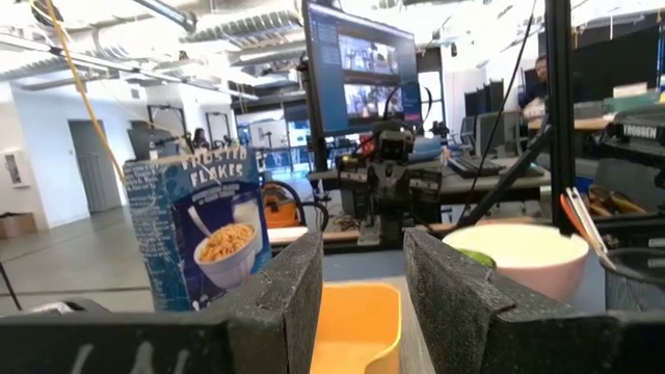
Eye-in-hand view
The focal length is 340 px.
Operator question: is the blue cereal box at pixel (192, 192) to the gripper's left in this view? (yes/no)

Yes

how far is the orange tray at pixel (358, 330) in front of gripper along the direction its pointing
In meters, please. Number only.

0.240

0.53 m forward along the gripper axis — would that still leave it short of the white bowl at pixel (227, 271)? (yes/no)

No

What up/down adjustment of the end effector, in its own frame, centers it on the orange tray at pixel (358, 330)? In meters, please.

0.255 down

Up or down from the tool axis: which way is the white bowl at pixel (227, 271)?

down

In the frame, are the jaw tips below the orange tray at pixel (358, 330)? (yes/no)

No

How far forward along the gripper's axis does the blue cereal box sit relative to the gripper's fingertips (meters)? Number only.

0.315

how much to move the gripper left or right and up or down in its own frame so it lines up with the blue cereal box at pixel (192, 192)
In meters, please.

0.198 to the left / 0.098 down

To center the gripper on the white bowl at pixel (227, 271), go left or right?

left

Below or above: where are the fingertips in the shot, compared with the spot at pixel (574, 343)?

Above

